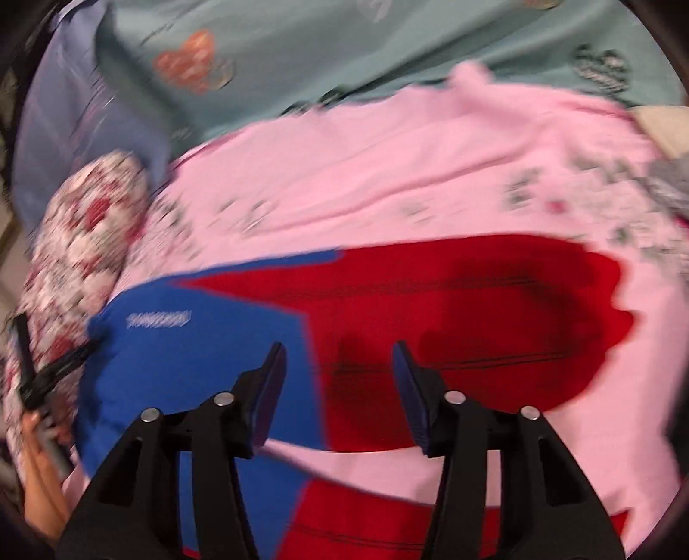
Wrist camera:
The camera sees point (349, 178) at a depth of 259 mm.
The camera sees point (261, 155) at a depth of 356 mm.
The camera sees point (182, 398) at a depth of 196 mm.
